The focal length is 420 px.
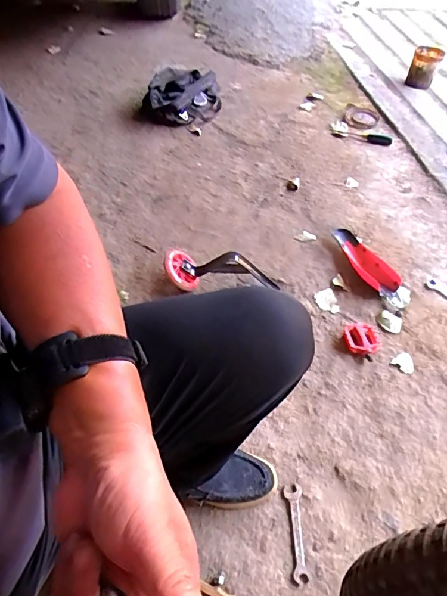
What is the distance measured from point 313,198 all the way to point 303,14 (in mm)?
1565

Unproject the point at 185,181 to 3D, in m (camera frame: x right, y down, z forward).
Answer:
(-0.120, -0.363, 1.312)

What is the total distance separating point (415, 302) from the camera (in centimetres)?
105.8

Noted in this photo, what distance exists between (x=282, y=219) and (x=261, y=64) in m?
1.06

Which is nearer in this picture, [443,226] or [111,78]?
[443,226]

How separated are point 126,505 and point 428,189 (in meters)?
1.33

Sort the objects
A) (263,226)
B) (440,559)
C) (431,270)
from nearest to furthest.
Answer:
(440,559) → (431,270) → (263,226)

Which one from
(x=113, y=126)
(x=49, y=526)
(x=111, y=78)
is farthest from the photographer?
(x=111, y=78)

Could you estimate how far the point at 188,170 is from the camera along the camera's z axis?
135.4cm

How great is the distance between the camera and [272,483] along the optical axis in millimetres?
735

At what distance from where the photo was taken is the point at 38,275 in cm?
29.7

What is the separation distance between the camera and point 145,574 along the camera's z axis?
0.20m

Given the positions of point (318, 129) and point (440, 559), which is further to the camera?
point (318, 129)

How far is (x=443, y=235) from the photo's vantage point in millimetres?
1157

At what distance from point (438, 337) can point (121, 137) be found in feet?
3.88

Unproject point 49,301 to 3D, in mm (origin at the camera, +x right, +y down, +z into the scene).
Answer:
(-121, 3, 292)

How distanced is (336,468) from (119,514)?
2.151ft

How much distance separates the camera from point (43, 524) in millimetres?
321

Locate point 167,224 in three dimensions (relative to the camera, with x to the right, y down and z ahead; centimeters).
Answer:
(-15.9, -20.7, 119.0)

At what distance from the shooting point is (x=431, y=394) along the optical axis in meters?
0.88

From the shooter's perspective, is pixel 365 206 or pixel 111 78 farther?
pixel 111 78

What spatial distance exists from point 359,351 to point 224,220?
548 millimetres

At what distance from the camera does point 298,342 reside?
1.398 ft
